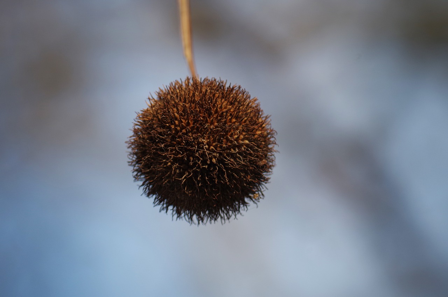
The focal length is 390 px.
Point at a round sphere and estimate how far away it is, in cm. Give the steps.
Position in the image: (202, 149)
Edges: (143, 109), (263, 195)
Apparent span = √((263 − 143)² + (195 − 109)²) = 148 px
True span ≈ 2.9 cm
Distance = focal length × true span / apparent span = 390 × 2.9 / 148 = 7.6 cm
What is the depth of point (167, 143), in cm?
7.5
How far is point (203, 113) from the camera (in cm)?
7.6
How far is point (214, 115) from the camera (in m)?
0.08
